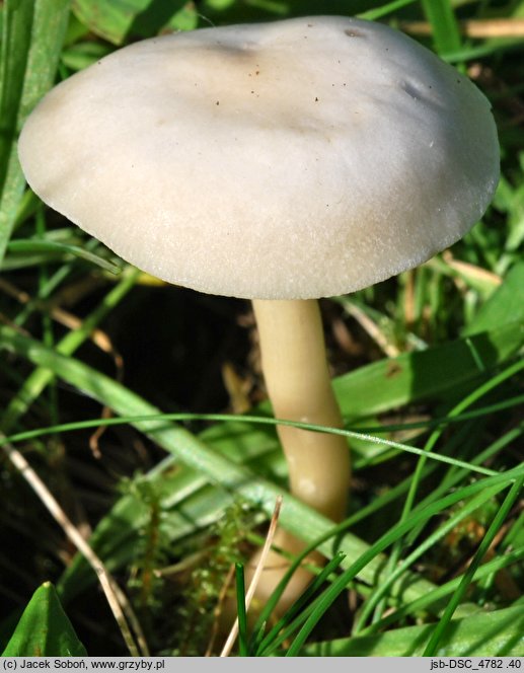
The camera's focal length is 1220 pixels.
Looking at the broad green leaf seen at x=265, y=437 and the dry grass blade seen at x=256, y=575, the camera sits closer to the dry grass blade.
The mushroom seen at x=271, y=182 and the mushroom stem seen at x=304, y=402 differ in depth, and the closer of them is the mushroom.
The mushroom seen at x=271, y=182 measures 4 cm across.
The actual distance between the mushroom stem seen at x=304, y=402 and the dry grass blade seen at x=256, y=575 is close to 2 cm.
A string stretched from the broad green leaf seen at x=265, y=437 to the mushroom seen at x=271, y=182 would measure 4 cm.
